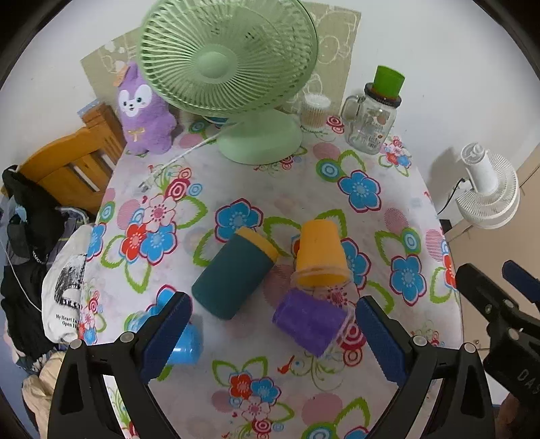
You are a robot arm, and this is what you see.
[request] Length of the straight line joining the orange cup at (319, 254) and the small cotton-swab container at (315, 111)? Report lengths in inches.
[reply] 11.9 inches
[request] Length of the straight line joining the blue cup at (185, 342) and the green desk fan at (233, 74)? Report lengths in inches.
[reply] 12.0 inches
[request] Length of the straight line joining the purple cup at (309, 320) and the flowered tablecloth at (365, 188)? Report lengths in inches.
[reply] 10.2 inches
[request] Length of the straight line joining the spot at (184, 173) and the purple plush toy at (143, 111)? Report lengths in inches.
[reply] 6.4 inches
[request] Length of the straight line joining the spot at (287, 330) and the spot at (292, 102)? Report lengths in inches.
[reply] 18.1 inches
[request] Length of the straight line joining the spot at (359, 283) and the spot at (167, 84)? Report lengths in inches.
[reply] 15.1 inches
